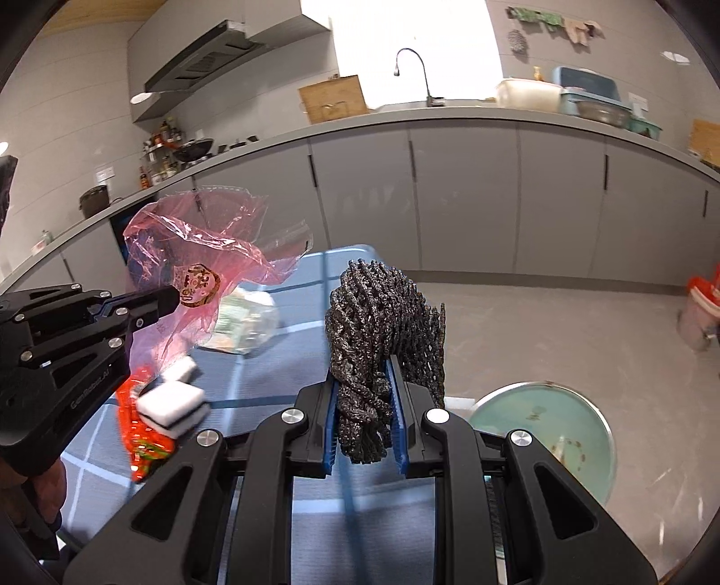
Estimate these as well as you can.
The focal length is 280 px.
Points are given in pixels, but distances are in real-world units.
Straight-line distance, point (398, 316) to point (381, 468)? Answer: 11.7 centimetres
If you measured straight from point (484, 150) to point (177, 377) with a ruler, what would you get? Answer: 109.5 centimetres
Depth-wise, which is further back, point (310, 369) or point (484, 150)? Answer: point (484, 150)
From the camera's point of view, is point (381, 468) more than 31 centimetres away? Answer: nope
